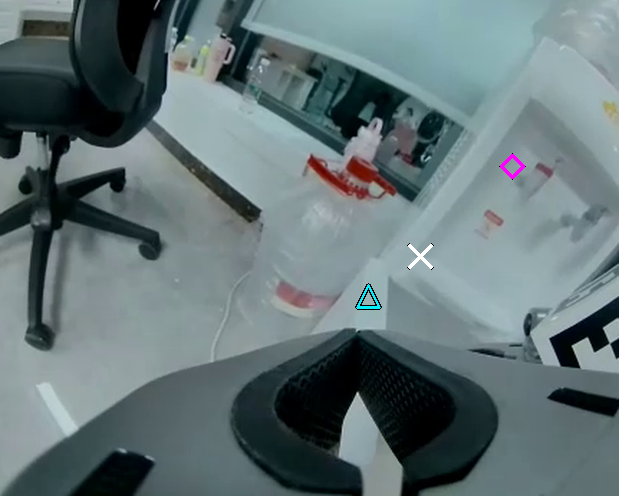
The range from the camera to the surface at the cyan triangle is thirty centimetres.
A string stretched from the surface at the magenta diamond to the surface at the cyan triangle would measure twenty-nine centimetres.
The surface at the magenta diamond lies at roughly twenty-one centimetres from the camera.
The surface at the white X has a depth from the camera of thirty-two centimetres.
